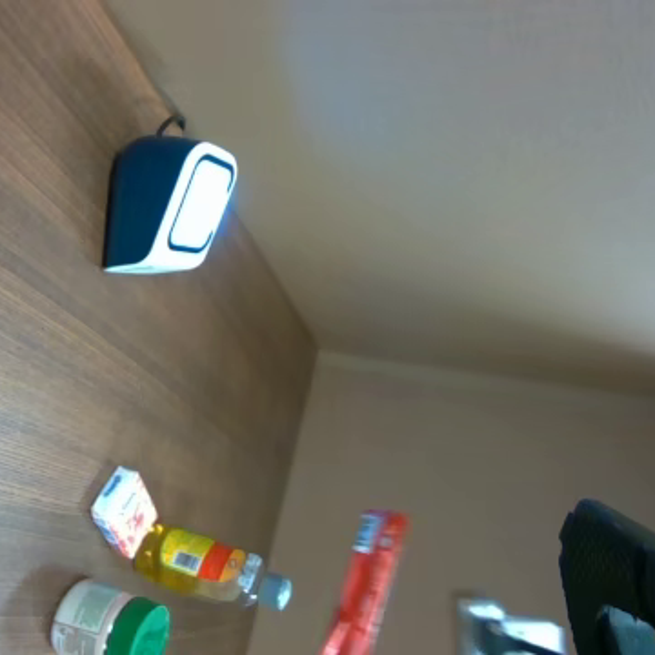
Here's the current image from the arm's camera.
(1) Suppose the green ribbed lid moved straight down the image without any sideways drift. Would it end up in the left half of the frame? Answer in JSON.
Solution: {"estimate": "yes"}
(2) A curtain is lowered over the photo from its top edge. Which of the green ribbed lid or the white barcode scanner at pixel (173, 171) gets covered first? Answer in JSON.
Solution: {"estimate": "the white barcode scanner"}
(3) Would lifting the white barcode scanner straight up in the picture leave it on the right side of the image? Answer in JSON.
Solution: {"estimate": "no"}
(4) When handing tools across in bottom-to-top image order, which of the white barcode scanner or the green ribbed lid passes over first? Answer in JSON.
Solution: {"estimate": "the green ribbed lid"}
